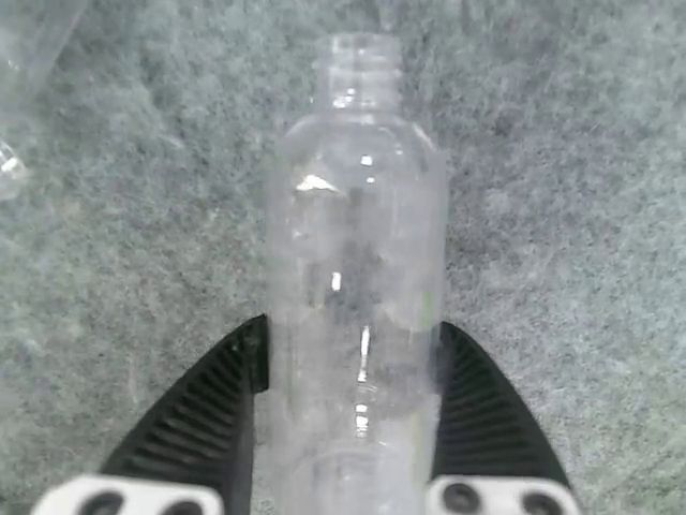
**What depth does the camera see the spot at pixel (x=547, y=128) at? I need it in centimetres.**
I'd estimate 14.5 cm.

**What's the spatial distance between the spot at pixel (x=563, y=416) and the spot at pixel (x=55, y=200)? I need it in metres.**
Best guess: 0.180 m.

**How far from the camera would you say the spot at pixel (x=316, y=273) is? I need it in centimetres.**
Its depth is about 13.4 cm.

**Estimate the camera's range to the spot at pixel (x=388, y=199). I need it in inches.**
About 5.2 in.

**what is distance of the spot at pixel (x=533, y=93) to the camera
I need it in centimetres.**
Roughly 14.2 cm from the viewpoint.

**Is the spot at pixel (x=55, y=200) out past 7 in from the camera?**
no

